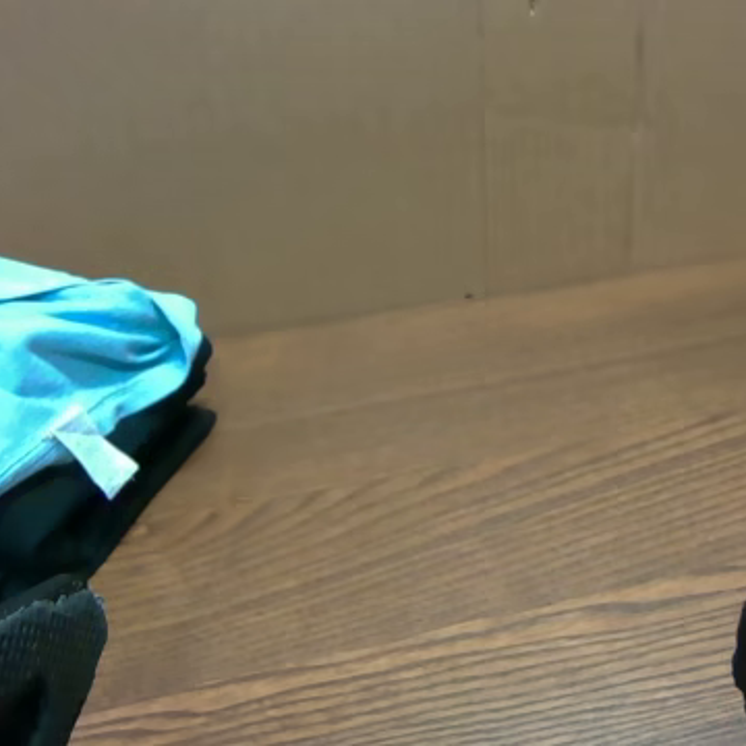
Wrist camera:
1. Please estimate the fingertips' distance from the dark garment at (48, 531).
I estimate 0.293 m.
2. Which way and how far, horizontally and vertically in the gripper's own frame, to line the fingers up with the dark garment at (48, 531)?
Move 0.180 m left and 0.138 m down.
